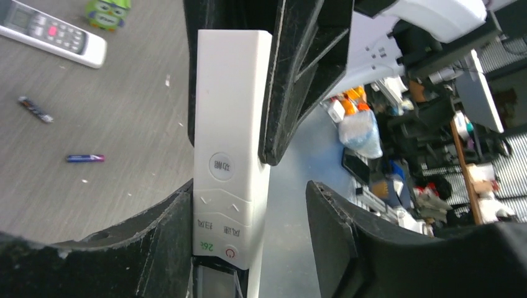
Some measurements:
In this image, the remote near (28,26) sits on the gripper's left.
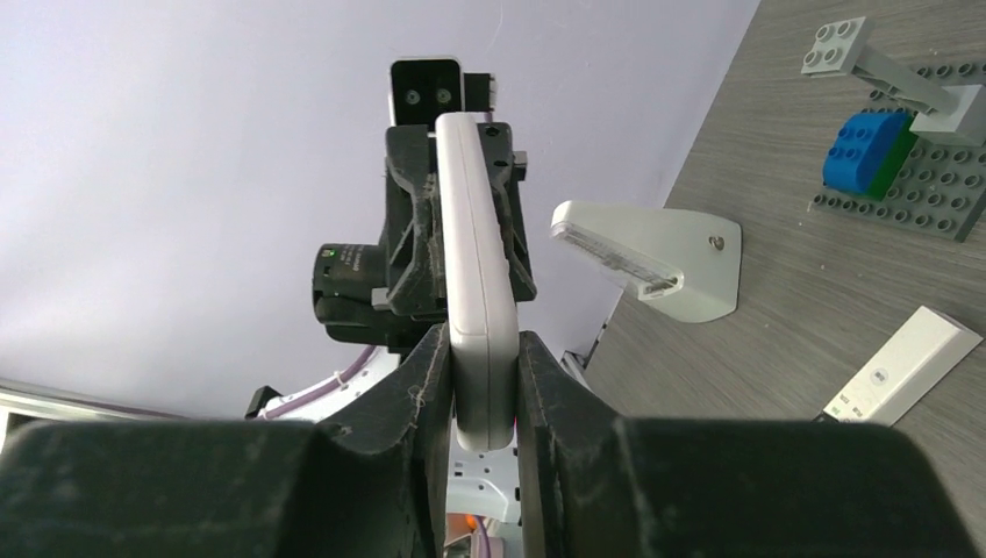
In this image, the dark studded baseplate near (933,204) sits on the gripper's right.
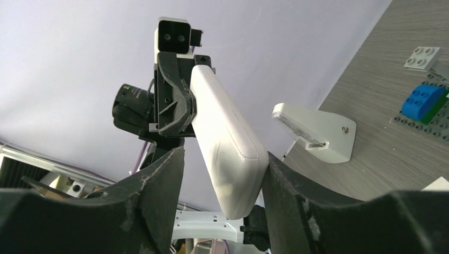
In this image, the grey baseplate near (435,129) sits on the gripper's right.
